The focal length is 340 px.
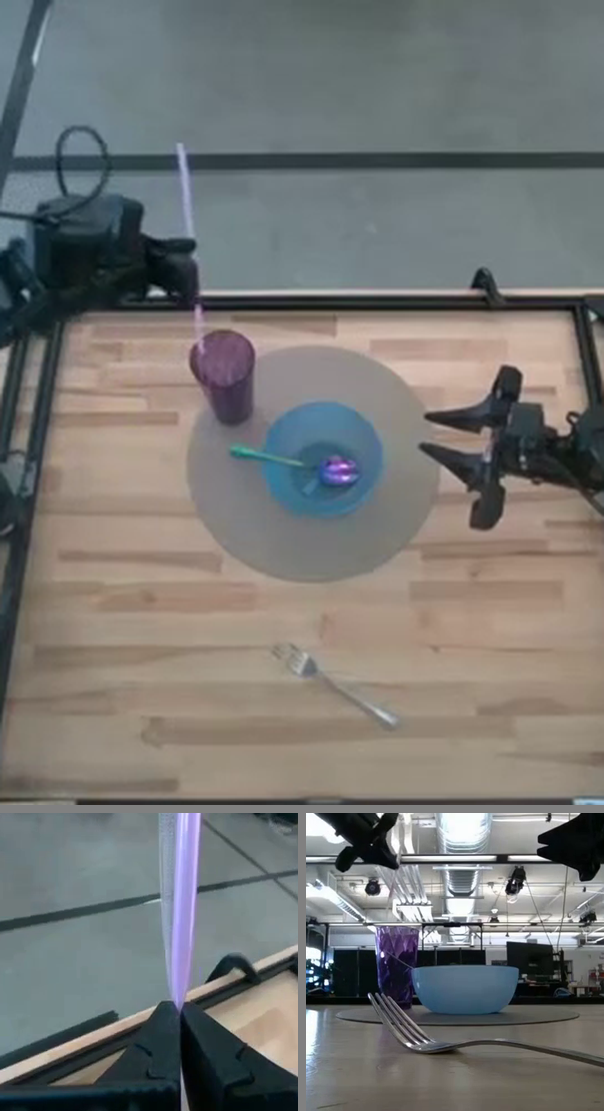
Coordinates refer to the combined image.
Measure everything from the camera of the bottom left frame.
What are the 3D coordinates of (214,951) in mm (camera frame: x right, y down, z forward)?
(342, -56, 1789)

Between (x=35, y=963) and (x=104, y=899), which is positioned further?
(x=104, y=899)

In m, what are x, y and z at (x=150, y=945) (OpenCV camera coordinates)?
(0.005, -0.088, 1.769)

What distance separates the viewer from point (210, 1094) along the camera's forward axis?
71 millimetres

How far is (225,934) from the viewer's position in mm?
1918

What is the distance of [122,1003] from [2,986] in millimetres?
492

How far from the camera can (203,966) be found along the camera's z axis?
168.9 cm

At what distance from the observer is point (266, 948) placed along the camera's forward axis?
195.3 centimetres

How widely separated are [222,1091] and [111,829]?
8.500ft

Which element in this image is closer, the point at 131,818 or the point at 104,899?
the point at 104,899

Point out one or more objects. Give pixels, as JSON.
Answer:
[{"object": "straw", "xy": [178, 990]}]

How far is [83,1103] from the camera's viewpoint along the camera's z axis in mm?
35

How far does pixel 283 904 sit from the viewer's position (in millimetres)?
2361

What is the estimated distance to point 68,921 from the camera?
1.707 meters

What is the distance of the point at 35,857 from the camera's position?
6.466 ft

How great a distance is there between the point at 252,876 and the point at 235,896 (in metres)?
0.364

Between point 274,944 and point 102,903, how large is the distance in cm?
102.4
